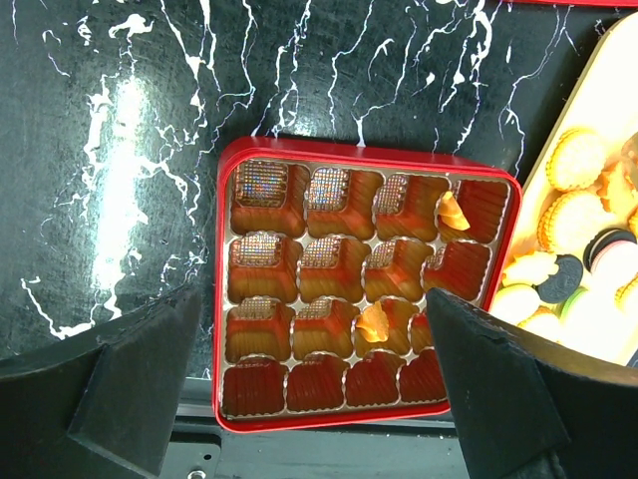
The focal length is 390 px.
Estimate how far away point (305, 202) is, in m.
0.226
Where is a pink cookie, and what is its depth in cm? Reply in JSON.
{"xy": [614, 268], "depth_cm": 33.3}
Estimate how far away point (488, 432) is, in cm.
9.7
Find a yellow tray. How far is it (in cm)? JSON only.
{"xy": [603, 100], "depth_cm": 28.9}
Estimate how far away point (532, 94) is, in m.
0.278
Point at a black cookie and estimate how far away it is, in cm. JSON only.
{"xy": [559, 286], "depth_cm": 33.1}
